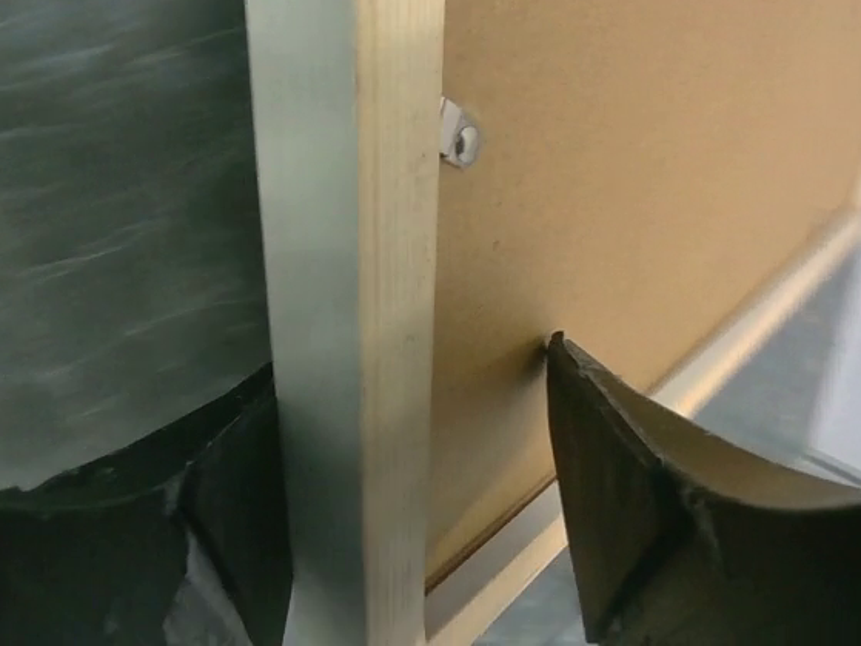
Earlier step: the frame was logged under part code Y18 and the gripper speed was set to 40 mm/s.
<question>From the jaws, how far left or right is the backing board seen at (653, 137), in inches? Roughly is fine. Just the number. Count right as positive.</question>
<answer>2</answer>
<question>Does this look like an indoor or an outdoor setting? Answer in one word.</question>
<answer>Indoor</answer>
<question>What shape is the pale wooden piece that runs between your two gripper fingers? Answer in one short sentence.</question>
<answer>It is a long, straight bar with squared edges.</answer>
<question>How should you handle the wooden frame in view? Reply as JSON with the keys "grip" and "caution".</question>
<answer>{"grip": "close the fingers squarely on either side of the wooden bar", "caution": "avoid pressing a fingertip into the thin brown panel"}</answer>
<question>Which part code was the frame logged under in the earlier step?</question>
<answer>Part code Y18</answer>
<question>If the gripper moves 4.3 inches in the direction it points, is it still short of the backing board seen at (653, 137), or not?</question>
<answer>No.</answer>
